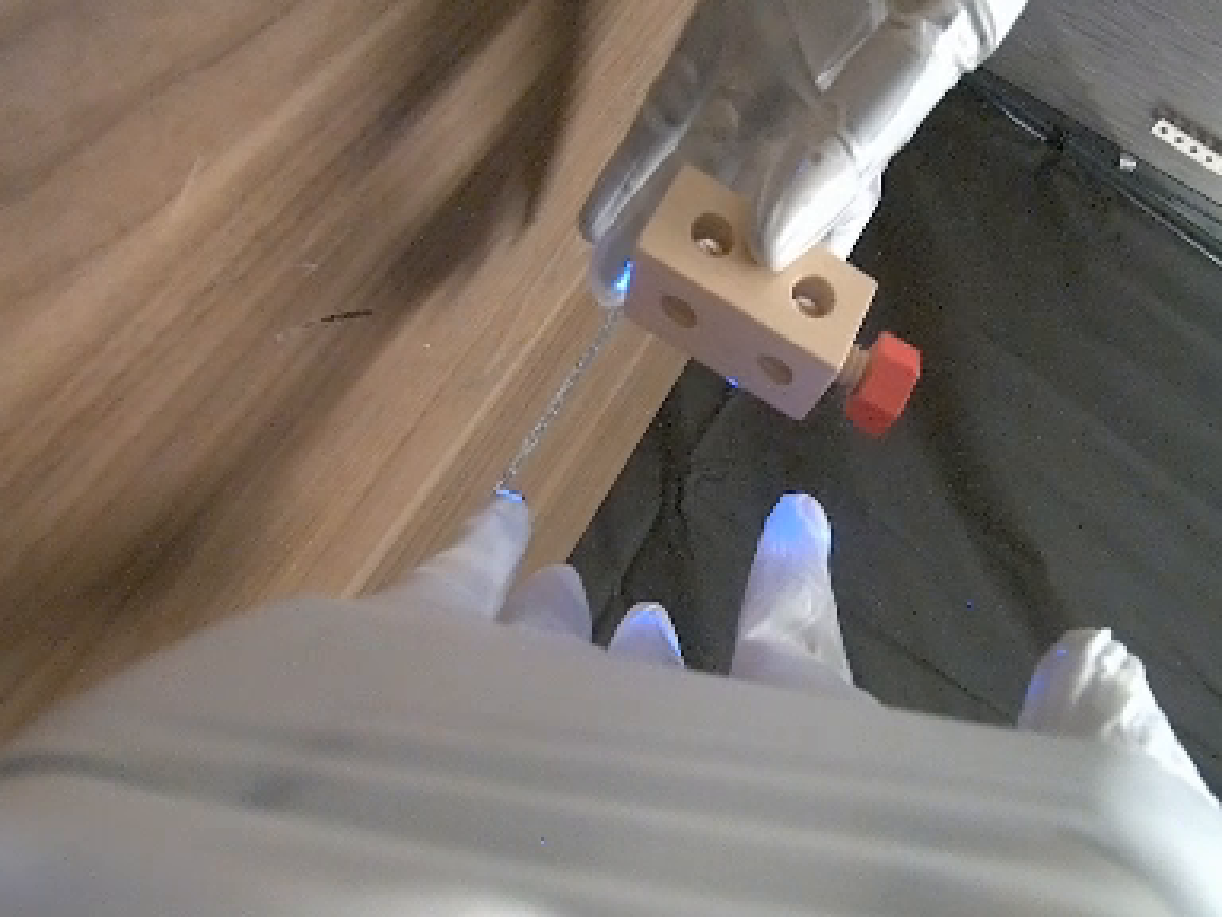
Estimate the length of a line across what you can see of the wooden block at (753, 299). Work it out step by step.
Actual span ~ 6.2 cm
Opposite edges: (645, 233), (845, 356)
Span in pixels = sqrt((845 - 645)**2 + (356 - 233)**2) = 235 px
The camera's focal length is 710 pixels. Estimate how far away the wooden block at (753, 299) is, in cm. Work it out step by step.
Distance from the camera = focal length * actual span / span in pixels = 710 * 6.2 / 235 = 18.7 cm
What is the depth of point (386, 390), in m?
0.253
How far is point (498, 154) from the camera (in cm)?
24.8
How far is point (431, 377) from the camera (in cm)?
27.6
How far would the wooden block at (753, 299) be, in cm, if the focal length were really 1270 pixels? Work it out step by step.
Distance from the camera = focal length * actual span / span in pixels = 1270 * 6.2 / 235 = 33.5 cm
